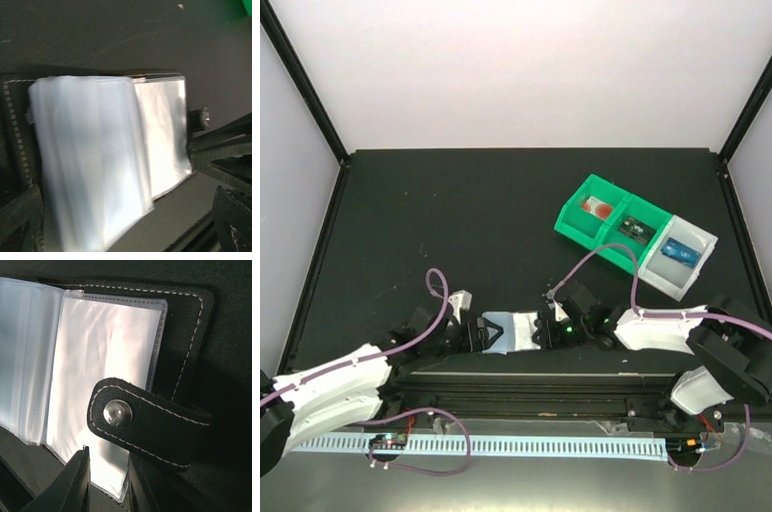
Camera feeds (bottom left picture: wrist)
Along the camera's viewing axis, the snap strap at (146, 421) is 65 millimetres out.
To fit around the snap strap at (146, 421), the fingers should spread 20 millimetres.
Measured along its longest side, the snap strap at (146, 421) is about 37 millimetres.
